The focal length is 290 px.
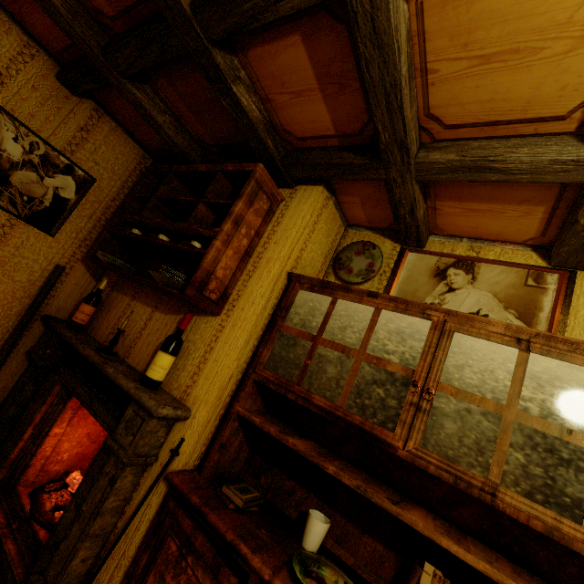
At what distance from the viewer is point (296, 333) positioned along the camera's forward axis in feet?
5.45

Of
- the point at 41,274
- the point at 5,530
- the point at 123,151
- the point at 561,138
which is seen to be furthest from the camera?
the point at 123,151

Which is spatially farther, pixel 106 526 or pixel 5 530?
pixel 5 530

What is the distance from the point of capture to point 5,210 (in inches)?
81.7

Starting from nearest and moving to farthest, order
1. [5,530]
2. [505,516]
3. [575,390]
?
[575,390], [505,516], [5,530]

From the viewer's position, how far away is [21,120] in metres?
2.05

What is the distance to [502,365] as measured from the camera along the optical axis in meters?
1.19

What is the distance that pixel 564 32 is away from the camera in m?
0.91

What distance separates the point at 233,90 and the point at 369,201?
42.5 inches

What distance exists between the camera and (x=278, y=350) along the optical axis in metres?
1.67

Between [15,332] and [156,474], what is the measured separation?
1656 mm

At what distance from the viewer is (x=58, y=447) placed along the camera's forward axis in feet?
7.28

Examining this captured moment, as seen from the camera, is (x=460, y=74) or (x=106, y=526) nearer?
(x=460, y=74)

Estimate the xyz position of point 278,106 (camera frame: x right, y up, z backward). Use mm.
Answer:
(-75, 1047, -1646)

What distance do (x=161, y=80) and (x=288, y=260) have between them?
4.60 ft

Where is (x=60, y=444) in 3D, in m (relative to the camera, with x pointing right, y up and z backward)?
(-1.76, -1.16, -2.22)

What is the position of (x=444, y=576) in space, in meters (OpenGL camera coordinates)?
(0.60, -1.11, -1.14)

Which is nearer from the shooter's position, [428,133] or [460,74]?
[460,74]

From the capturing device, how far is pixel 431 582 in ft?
3.73

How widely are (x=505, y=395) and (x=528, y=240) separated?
3.58 feet

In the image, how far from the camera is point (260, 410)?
1831mm

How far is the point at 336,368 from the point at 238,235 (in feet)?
3.24

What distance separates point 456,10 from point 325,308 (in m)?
1.28
